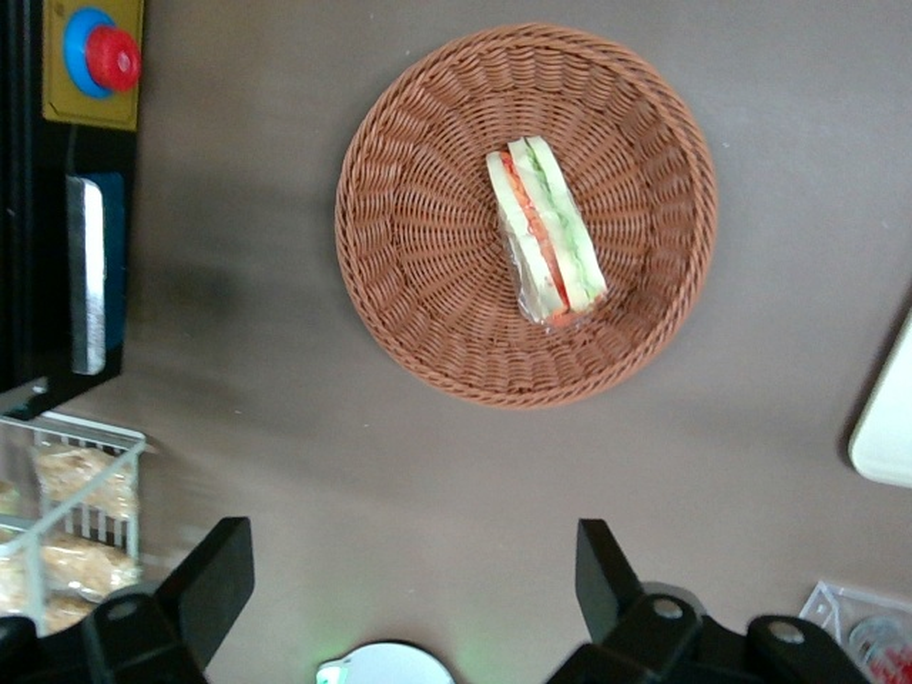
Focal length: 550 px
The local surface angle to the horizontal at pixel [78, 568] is 3°.
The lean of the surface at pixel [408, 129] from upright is 32°.
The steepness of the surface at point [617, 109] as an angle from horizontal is 62°.
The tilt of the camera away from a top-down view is 20°.
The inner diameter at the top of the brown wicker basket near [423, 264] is 27 cm.
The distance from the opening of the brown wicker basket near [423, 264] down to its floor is 4 cm.
